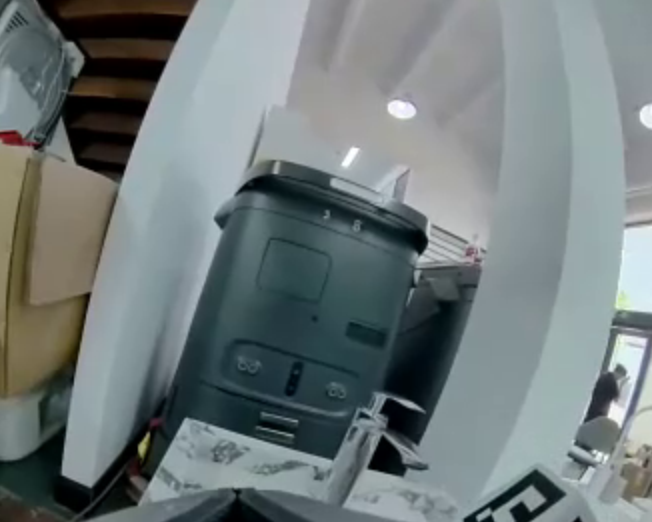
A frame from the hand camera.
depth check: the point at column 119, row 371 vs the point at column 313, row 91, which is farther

point at column 313, row 91

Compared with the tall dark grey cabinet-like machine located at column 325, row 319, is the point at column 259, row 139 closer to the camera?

no

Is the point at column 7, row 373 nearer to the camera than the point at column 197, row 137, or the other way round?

point at column 7, row 373

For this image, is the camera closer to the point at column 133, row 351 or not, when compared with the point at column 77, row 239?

no

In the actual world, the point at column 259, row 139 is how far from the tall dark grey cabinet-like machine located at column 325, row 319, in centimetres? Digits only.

151.5

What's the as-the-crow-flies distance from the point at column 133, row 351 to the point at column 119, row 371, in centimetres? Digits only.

7.6

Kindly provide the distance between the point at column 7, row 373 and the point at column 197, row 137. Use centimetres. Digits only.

71.5

